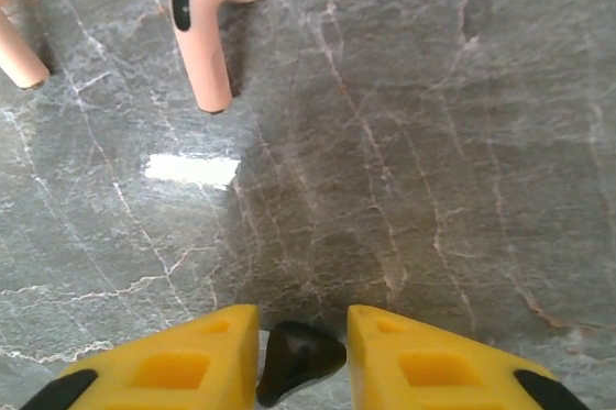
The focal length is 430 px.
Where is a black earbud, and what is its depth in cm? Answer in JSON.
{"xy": [298, 361], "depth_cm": 8.5}
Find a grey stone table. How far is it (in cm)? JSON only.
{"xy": [441, 121], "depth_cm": 7.0}
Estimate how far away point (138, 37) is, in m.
0.08
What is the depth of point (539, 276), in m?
0.08
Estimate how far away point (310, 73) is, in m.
0.07
